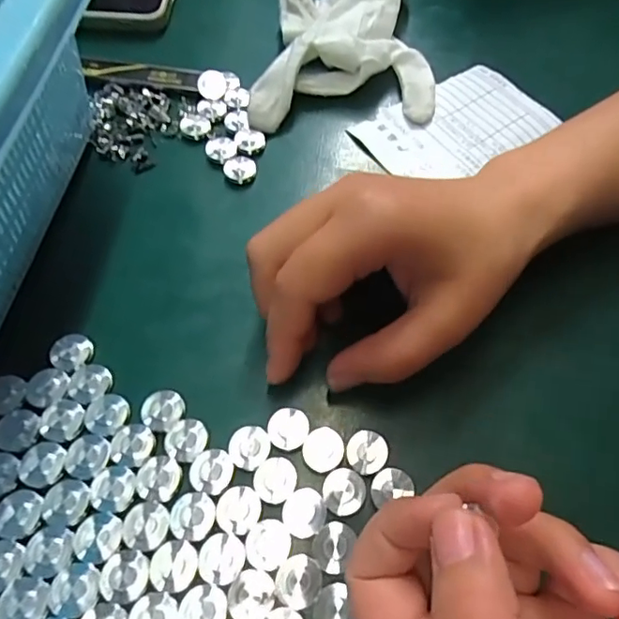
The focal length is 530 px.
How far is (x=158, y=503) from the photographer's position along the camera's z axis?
7.83 inches

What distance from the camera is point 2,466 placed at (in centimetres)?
20.9

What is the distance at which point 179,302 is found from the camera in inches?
9.54

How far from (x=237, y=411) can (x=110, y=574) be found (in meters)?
0.065

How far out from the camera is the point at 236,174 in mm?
273

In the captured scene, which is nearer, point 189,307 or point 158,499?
point 158,499

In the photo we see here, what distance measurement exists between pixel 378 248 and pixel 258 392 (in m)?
0.079

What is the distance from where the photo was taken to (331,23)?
11.29 inches

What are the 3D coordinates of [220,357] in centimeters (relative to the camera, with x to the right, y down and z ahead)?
(-3.6, 1.9, 22.7)

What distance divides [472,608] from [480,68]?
0.293 meters

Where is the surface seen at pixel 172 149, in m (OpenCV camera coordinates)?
(-0.072, -0.085, 0.285)

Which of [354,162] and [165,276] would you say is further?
[354,162]

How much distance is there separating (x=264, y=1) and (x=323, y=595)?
0.351m

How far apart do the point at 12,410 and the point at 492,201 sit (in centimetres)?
19.9

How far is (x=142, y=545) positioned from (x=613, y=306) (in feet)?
0.685

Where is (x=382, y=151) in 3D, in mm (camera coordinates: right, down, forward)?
(39, -86, 281)

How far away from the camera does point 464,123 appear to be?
0.943 ft

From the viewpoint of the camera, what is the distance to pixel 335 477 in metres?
0.199

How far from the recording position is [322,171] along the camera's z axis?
0.276m

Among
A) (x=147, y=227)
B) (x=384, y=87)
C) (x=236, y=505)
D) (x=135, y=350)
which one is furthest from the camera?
(x=384, y=87)

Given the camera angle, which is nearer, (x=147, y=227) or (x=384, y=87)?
(x=147, y=227)

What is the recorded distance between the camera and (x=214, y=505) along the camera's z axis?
0.648ft

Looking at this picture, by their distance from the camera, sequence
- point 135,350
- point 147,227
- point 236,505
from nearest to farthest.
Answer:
1. point 236,505
2. point 135,350
3. point 147,227
